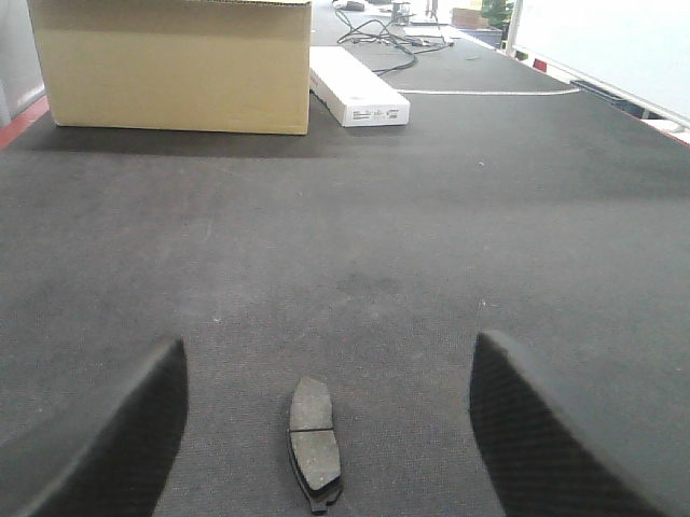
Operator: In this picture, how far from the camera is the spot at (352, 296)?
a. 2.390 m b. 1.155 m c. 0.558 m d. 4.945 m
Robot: c
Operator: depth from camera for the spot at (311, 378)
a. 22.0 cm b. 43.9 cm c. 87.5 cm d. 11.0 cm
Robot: b
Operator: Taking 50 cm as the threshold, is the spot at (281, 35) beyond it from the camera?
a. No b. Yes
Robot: b
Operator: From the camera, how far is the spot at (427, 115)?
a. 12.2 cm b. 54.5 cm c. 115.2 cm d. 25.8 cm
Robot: c
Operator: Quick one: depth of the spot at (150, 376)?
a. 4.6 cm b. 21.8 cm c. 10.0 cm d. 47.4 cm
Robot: c
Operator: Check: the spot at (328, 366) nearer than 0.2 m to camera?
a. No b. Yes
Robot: a
